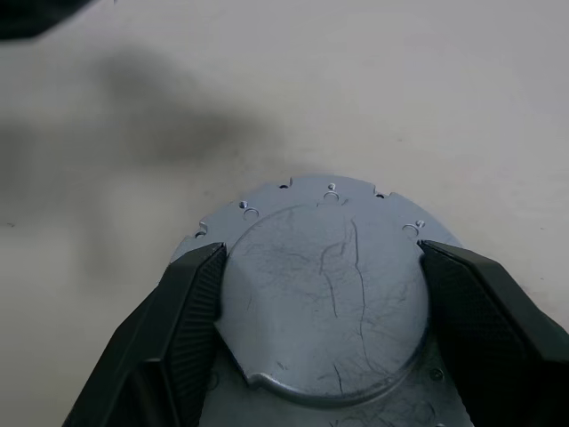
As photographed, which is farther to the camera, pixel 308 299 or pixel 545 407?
pixel 308 299

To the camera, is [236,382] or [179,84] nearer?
[236,382]

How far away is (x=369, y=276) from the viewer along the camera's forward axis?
0.292 feet

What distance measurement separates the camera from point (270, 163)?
156 mm

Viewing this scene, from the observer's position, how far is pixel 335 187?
0.110 m

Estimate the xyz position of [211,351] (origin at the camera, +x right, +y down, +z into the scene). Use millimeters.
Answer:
(-16, 31, 80)

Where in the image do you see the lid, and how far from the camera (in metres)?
[324,294], 0.086 metres

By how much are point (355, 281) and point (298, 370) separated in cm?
2.6

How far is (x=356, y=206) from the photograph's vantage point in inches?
4.04

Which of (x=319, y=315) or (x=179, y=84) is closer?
(x=319, y=315)

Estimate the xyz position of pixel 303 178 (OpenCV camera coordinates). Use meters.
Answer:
(0.007, -0.012, 0.114)

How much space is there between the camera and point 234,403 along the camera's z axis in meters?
0.076

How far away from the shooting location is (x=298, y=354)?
7.8 cm

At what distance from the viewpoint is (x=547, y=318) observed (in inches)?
2.40

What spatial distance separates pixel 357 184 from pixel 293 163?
5.0cm

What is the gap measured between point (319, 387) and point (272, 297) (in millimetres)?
23

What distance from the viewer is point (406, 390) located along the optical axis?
0.077 metres

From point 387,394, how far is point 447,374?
0.015 meters
